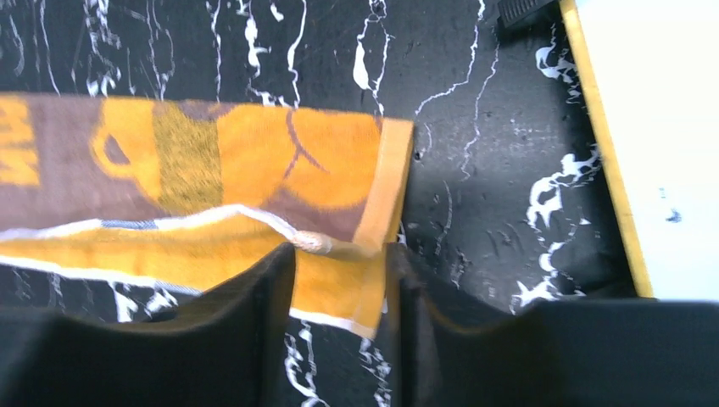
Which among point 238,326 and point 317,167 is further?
point 317,167

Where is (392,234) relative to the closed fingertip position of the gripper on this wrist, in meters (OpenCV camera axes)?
(0.027, -0.001, 0.064)

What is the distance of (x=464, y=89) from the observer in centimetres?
20.0

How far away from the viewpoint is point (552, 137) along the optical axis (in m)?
0.19

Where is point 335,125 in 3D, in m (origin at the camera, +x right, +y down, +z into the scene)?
(-0.014, -0.048, 0.217)

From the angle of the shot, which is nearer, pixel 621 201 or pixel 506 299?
pixel 621 201

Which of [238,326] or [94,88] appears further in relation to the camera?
[94,88]

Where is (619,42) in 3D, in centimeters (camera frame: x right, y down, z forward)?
(10.8, -6.8, 15.1)

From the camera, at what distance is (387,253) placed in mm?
210

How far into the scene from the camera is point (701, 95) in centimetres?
13.7

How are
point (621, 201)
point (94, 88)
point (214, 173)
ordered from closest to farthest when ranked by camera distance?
point (621, 201), point (214, 173), point (94, 88)

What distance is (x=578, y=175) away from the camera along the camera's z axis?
190 mm

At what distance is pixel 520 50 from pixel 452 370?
0.17 m

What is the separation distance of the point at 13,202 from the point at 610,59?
39.3cm

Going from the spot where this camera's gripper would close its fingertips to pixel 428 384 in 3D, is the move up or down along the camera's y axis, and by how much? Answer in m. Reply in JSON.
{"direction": "down", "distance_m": 0.035}

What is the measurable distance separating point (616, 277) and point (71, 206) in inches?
13.78

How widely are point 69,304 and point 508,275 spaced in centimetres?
31.6

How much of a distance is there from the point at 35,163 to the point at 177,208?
0.12 metres

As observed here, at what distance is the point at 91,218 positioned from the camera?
257 mm

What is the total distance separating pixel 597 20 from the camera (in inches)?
6.06

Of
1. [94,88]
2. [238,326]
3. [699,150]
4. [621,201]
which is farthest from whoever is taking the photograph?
[94,88]

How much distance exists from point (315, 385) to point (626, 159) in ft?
0.70

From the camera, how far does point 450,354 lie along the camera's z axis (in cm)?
8.3

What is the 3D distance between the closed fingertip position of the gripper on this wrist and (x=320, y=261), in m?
0.08

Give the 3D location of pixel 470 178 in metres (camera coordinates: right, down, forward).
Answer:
(0.061, -0.016, 0.203)

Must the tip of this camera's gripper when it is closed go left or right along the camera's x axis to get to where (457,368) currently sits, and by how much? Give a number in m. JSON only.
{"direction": "right", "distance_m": 0.029}

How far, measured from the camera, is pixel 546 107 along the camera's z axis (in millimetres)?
191
